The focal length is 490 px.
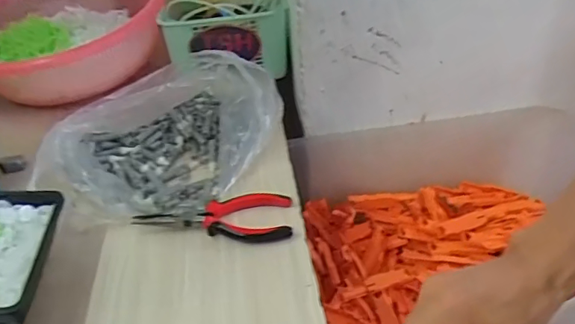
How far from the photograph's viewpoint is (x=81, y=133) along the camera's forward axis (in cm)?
54.4

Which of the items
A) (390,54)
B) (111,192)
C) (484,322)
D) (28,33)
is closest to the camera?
(484,322)

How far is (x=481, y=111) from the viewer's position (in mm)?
754

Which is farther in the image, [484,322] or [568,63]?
[568,63]

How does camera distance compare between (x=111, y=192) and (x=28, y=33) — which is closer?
(x=111, y=192)

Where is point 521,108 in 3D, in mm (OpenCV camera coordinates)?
(359, -82, 756)

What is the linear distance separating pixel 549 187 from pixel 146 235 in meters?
0.650

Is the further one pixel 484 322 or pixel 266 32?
pixel 266 32

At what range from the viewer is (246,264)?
467 millimetres

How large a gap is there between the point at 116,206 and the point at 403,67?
42.9cm

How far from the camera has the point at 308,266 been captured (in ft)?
1.503

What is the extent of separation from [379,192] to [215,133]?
0.306m

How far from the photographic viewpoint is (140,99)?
0.544 m

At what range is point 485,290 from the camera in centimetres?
33.2

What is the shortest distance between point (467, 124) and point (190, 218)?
0.472 metres

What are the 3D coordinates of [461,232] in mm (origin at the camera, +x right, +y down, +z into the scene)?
(273, 111, 773)

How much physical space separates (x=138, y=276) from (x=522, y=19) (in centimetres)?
59.3

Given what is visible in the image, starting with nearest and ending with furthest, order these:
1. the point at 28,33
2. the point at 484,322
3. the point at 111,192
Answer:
the point at 484,322 → the point at 111,192 → the point at 28,33

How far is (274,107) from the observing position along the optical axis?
1.980 feet

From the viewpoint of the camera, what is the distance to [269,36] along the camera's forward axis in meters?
0.730

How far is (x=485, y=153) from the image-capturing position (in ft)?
2.582

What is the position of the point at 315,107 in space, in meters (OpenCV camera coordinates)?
(0.040, -0.079, 0.713)

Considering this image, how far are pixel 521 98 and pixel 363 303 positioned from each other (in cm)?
38.9
